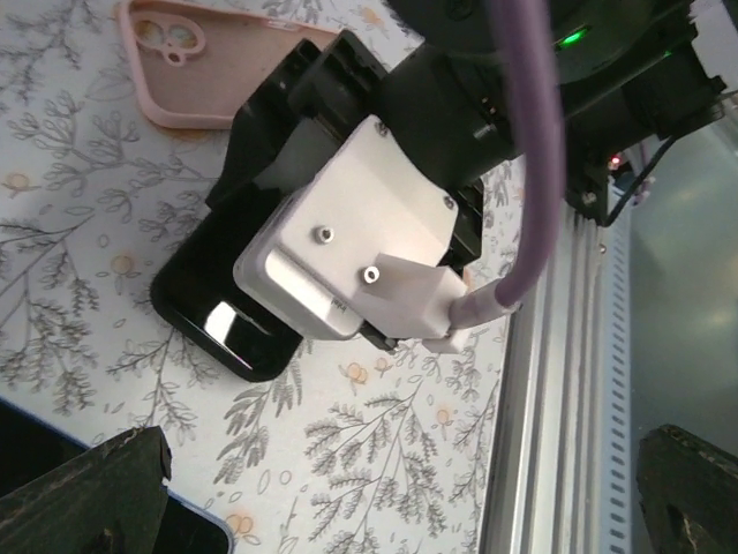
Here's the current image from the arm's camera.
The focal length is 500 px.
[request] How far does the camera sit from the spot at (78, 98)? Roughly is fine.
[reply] Around 25 centimetres.
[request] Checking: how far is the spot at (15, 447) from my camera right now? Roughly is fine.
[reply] Around 19 centimetres.
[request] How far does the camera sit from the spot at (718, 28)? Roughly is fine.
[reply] Around 36 centimetres.
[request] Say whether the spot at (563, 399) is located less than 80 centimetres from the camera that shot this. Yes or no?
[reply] Yes.
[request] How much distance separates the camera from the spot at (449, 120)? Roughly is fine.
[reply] Around 18 centimetres.
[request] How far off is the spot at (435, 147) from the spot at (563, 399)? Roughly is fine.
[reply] Around 28 centimetres.
